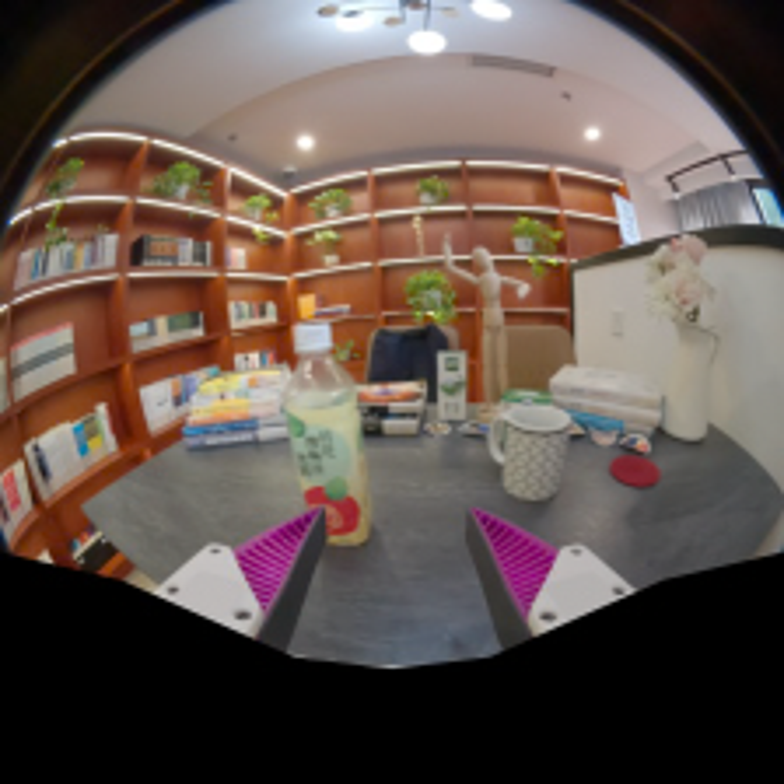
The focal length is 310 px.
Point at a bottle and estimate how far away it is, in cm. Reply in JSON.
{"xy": [320, 400], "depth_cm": 23.3}
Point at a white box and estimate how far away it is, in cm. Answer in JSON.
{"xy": [453, 369], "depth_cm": 56.6}
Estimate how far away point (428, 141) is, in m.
1.842
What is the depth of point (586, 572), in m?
0.069
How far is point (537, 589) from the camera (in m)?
0.075
